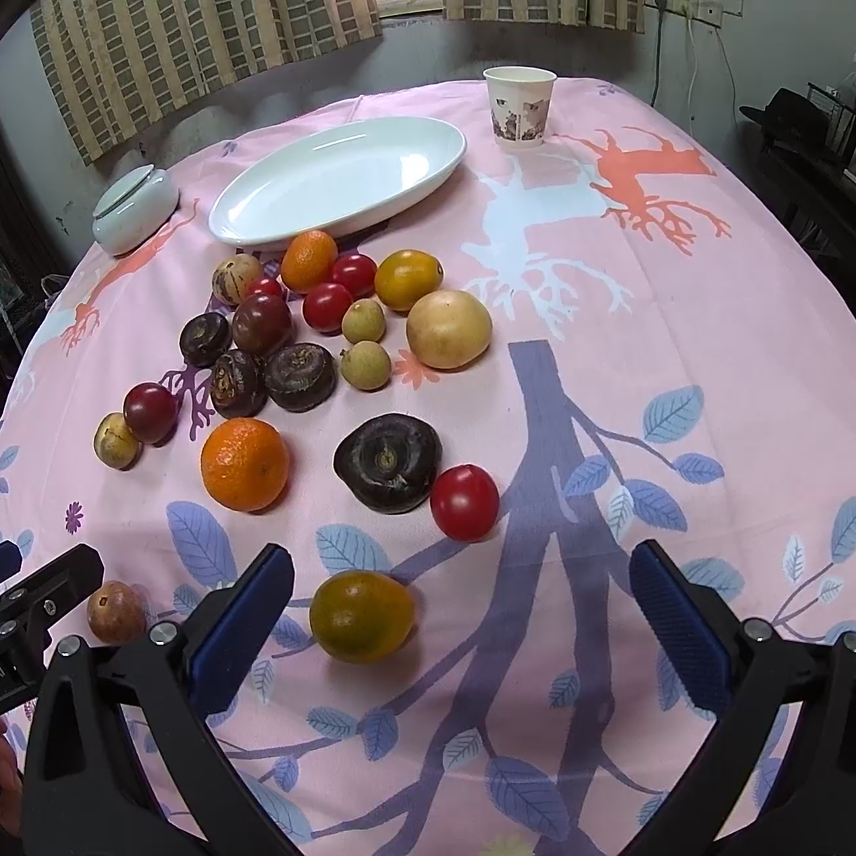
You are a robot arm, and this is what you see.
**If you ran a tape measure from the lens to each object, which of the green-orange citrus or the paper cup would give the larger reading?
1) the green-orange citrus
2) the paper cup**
2

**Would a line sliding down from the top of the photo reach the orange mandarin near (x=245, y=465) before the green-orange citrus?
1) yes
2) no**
1

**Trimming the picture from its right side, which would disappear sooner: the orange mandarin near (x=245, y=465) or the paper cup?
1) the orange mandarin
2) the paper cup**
2

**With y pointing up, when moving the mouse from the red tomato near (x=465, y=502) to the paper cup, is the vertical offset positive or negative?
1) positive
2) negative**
1

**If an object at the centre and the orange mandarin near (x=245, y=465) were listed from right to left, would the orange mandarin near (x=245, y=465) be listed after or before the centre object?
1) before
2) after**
2

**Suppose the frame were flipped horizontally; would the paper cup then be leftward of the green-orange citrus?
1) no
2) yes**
2

